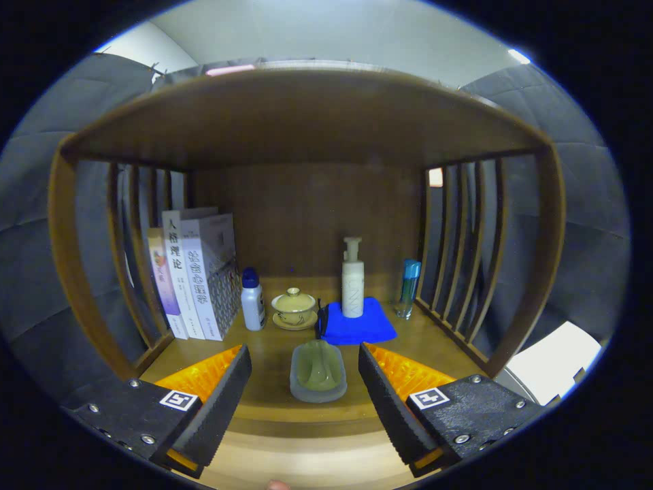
[INFO] the green dish at (318, 374) depth from viewpoint: 23.1 centimetres
[INFO] further back: pixel (228, 182) or the blue cloth at (362, 329): Pixel (228, 182)
[INFO] distance from camera to the lidded cup at (294, 305): 38.2 centimetres
